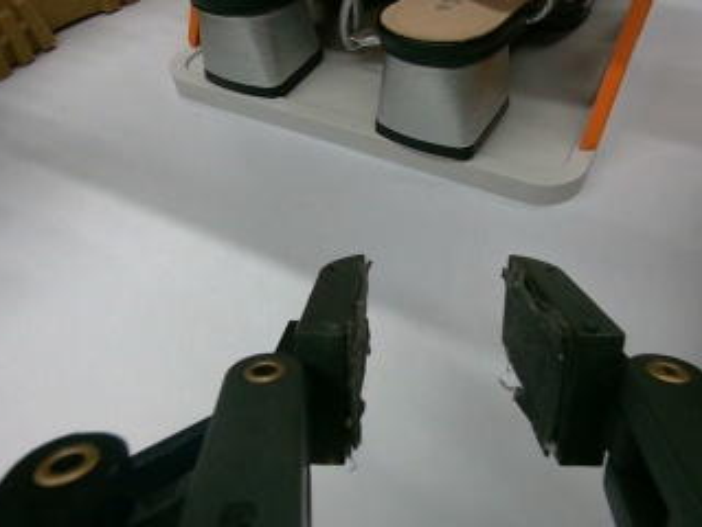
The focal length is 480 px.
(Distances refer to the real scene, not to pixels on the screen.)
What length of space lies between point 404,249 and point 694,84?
0.631ft

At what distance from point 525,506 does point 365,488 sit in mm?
48

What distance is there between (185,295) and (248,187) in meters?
0.062

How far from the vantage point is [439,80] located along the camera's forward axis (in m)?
0.187

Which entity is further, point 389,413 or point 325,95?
point 325,95

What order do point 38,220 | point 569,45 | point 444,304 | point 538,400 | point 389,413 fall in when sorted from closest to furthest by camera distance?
1. point 538,400
2. point 389,413
3. point 444,304
4. point 38,220
5. point 569,45

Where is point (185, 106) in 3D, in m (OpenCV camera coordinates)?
(-0.093, -0.089, 0.279)

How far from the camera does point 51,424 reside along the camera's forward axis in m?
0.173

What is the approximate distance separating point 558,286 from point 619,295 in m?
0.111

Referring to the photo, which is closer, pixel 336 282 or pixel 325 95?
pixel 336 282

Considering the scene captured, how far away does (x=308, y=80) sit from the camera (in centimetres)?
26.8

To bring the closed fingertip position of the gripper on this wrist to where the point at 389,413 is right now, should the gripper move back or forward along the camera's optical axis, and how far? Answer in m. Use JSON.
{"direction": "forward", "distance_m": 0.048}

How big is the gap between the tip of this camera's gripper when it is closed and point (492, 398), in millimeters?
67

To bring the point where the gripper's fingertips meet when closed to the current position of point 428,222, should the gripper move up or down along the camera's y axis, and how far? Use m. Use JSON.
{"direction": "up", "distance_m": 0.024}

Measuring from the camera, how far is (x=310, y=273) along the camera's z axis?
19.8 cm

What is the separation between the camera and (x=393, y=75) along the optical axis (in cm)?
19.9

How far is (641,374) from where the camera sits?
64 millimetres

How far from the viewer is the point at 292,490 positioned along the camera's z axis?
0.050 meters

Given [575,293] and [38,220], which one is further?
[38,220]

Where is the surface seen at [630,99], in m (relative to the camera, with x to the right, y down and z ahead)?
(0.149, -0.087, 0.240)

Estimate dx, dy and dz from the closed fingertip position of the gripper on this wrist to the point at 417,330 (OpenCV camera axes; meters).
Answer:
(0.006, 0.018, 0.065)

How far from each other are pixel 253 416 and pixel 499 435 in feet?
0.369

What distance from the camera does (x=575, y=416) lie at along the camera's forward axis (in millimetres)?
72

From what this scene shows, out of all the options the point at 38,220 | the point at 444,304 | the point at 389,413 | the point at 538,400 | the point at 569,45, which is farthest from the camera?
the point at 569,45

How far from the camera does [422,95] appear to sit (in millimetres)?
195

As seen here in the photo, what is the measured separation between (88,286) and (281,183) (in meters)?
0.093

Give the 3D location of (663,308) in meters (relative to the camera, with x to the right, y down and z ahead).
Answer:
(0.117, 0.017, 0.168)
